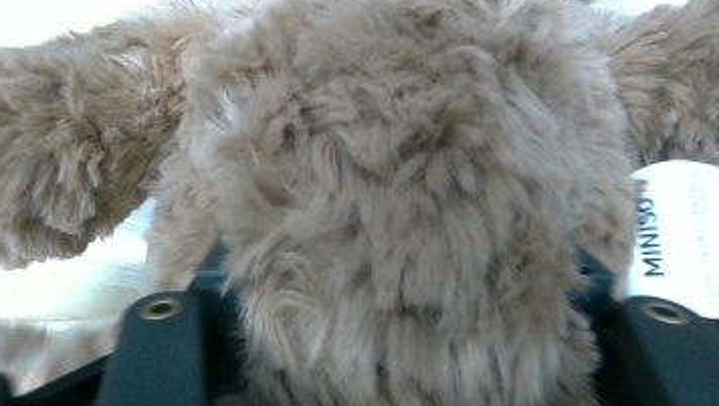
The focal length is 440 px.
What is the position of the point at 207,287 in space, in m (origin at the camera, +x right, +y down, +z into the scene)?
(-0.027, 0.015, 0.076)

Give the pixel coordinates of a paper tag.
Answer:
(699, 235)

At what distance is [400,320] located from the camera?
6.9 centimetres

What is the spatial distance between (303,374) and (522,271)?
3.9 centimetres

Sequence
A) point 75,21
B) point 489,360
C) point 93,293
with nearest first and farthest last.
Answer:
point 489,360, point 93,293, point 75,21

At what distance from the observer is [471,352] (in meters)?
0.069

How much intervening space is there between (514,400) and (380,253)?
0.101ft

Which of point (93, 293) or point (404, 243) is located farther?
point (93, 293)

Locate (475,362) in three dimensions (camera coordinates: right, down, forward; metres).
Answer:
(0.018, 0.025, 0.069)

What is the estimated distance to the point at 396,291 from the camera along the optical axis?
70 mm

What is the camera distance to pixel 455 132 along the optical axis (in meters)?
0.077

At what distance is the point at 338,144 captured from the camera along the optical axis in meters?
0.077

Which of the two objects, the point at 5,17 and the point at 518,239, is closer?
the point at 518,239

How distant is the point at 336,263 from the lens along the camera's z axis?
7.2 centimetres

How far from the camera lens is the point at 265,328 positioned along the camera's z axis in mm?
71

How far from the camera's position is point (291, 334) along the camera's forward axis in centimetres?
7.0
